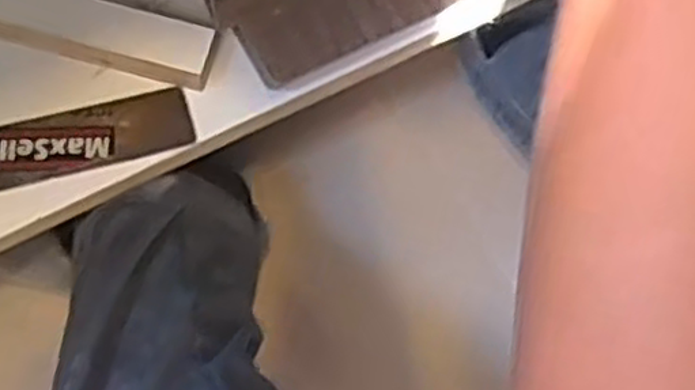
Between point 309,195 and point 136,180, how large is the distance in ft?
0.563

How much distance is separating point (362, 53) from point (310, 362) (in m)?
0.216

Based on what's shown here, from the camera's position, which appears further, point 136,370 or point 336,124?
point 336,124

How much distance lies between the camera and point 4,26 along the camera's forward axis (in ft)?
1.811

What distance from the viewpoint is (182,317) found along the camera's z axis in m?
0.454

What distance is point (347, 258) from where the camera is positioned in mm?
671

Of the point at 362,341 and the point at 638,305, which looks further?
the point at 362,341

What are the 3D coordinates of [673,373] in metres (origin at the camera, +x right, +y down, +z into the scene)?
(0.080, 0.044, 0.230)

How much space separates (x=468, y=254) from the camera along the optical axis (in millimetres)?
681

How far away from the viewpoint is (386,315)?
2.162 ft

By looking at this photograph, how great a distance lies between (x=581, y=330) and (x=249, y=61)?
378 millimetres

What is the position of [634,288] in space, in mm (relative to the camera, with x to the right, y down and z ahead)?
(73, 24, 238)

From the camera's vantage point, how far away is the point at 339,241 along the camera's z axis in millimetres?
675

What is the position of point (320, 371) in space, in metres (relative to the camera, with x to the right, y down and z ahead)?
(-0.019, 0.124, 0.631)

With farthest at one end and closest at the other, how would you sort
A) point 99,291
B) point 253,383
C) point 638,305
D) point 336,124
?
1. point 336,124
2. point 99,291
3. point 253,383
4. point 638,305

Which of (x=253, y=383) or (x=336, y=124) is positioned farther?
(x=336, y=124)

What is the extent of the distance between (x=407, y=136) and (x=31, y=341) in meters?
0.320

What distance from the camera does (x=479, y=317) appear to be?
66.5cm

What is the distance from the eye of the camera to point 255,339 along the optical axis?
0.497 m

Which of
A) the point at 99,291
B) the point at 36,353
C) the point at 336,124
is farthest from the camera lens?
the point at 336,124

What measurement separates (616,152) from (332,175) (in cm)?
45.2

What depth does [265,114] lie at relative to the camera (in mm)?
576

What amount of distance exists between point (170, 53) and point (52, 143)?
0.297 feet
